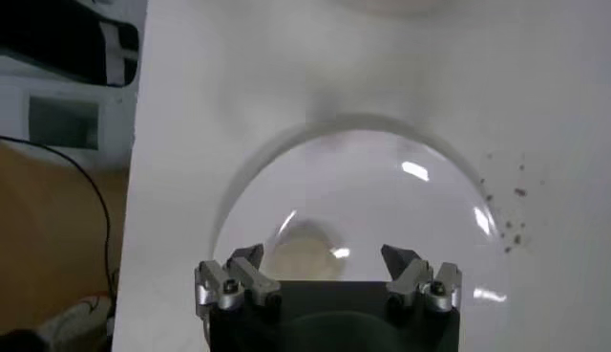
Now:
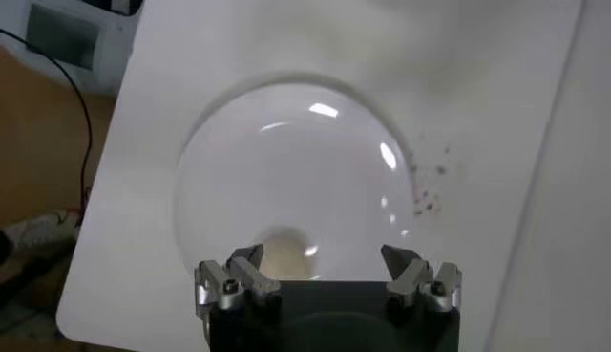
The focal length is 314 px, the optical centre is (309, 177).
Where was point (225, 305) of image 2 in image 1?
on the gripper
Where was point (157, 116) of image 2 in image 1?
[177, 204]
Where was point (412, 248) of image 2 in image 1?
[508, 293]
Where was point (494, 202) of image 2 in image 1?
[593, 215]
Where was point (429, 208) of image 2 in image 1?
[517, 240]
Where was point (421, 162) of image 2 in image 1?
[495, 187]
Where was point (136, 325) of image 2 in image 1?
out of view
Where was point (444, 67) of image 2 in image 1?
[495, 71]
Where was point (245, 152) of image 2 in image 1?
[288, 224]
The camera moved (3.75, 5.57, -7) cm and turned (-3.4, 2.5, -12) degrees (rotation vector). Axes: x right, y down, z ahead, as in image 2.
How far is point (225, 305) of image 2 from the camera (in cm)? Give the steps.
Same point in image 1: it moves with the camera, so can't triangulate
Depth ≈ 14.1 cm
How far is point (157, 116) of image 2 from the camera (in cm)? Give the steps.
Same point in image 1: (177, 204)
Lens distortion: small
With the camera's turn undone = (177, 204) rotated by (3.4, -2.5, 12) degrees = (160, 156)
Disparity in y = 156 - 116 = 40 px
Pixels from centre = 156 - 177 = -21 px
Depth = (focal length * move down - pixels from centre * move ahead) / disparity = (314 * 5.57 - (-21) * (-7)) / 40 = (1748.98 - 147) / 40 = 1601.98 / 40 = 40.0 cm
